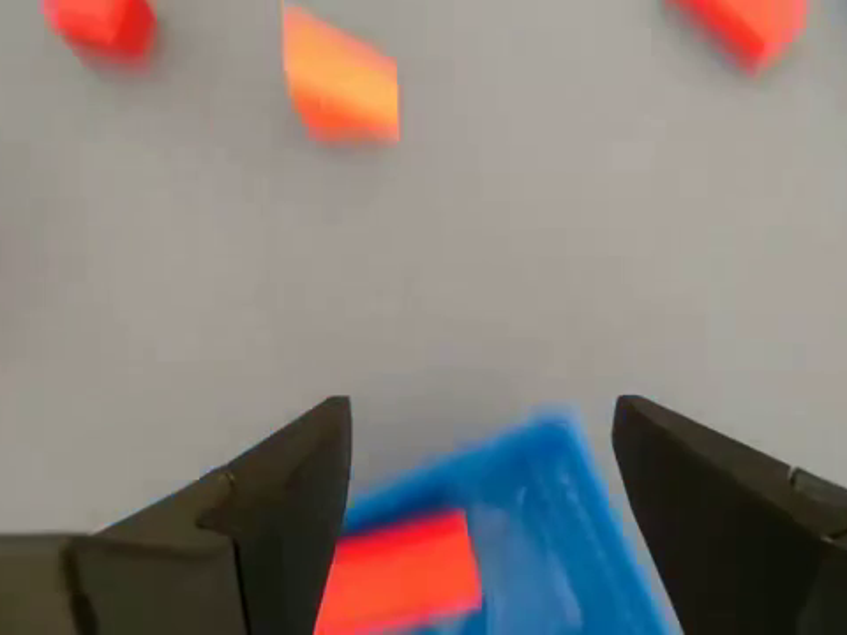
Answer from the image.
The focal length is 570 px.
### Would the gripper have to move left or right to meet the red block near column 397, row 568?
Left.

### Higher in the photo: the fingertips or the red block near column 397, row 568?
The fingertips.

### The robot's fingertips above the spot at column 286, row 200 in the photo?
No.

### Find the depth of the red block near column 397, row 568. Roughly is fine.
191 mm.

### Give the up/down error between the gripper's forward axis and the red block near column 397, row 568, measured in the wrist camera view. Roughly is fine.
89 mm down.

